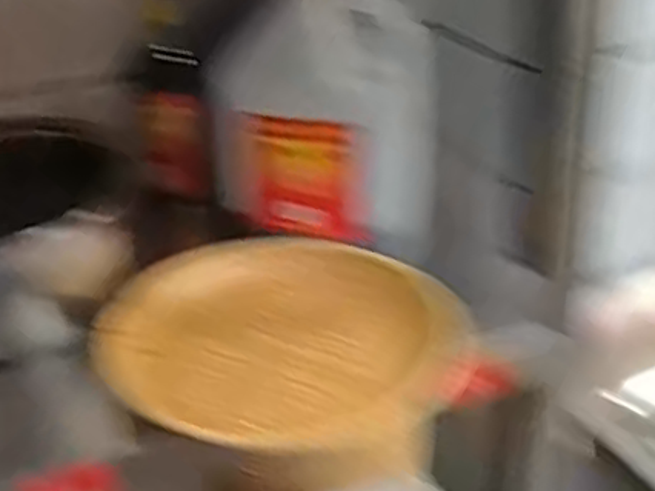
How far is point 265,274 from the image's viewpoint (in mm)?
863

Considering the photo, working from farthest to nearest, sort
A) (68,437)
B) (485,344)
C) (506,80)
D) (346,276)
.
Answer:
(506,80), (346,276), (485,344), (68,437)

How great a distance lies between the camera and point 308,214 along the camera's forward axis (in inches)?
34.94

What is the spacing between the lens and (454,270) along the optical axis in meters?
1.149

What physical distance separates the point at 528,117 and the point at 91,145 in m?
0.472

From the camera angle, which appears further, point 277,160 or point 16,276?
point 277,160

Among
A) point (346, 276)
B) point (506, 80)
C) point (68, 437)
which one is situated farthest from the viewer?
point (506, 80)

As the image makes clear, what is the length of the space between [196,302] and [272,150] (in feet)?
0.549

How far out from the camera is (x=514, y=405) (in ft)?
3.075

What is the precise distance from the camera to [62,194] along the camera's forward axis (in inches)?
35.02

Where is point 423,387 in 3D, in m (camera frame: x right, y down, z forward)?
(0.072, 0.109, 0.716)

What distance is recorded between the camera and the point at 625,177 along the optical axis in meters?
1.133

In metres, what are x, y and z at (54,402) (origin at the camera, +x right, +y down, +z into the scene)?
(-0.223, 0.129, 0.717)

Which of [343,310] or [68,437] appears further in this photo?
[343,310]

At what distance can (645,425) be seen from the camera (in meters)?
1.129

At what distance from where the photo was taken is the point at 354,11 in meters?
0.843

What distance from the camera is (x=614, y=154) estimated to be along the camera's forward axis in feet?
3.645

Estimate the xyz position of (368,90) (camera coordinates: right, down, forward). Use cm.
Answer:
(3.9, -15.3, 87.6)

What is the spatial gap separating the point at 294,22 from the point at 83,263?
30.9 cm

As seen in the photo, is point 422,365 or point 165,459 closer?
point 422,365

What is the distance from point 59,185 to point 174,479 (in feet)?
1.226

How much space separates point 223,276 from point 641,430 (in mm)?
570

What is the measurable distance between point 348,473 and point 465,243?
313 mm
